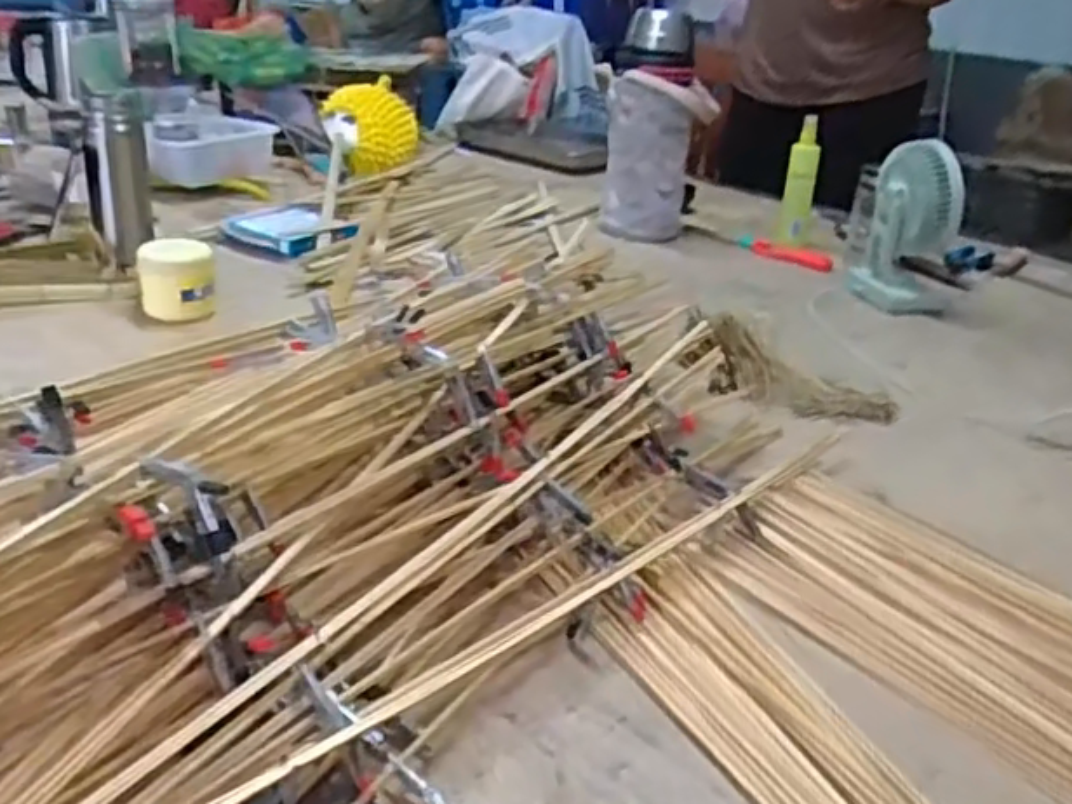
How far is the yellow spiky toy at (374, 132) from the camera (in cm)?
184.4
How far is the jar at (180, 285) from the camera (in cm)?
111.0
